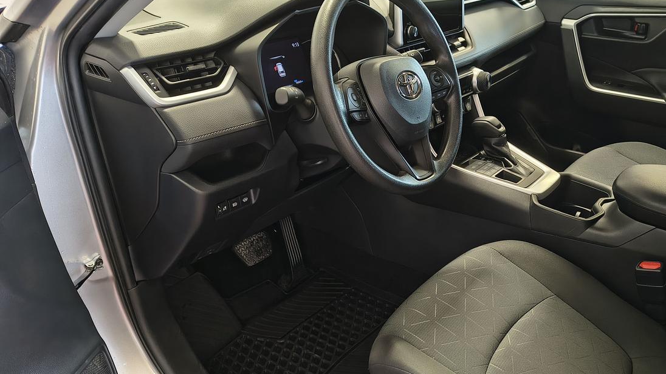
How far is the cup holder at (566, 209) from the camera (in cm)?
123.2
